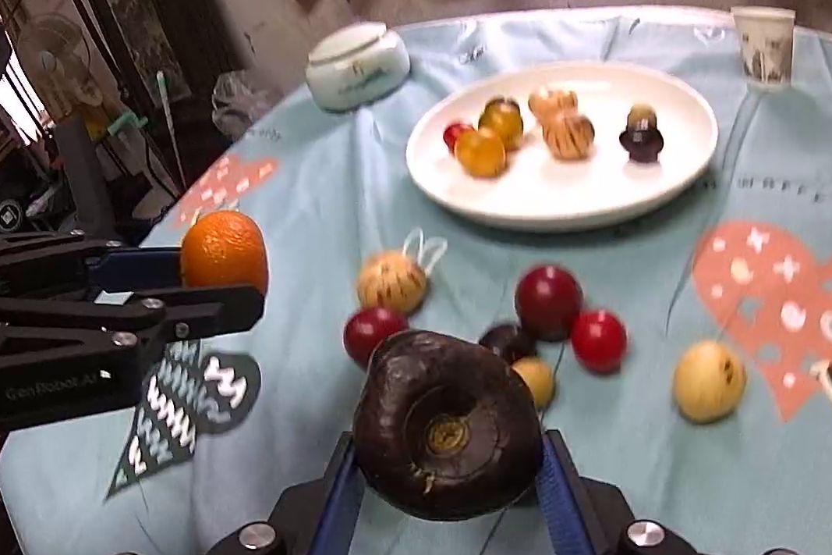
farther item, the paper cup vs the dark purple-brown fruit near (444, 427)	paper cup
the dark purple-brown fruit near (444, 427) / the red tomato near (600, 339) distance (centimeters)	14.9
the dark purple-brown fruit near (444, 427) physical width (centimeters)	4.4
